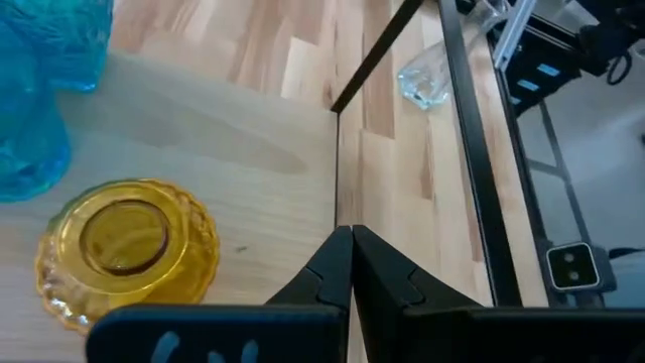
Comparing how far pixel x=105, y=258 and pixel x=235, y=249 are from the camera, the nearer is pixel x=105, y=258.
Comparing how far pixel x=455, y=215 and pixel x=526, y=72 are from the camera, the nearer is pixel x=455, y=215.
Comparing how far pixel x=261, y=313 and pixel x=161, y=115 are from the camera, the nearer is pixel x=261, y=313.
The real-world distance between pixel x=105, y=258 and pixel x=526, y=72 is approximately 0.743 metres.
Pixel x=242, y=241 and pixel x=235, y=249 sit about 0.007 metres from each other.
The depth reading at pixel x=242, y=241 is 0.210 metres.
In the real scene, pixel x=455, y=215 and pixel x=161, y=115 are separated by 0.292 metres, point to point.
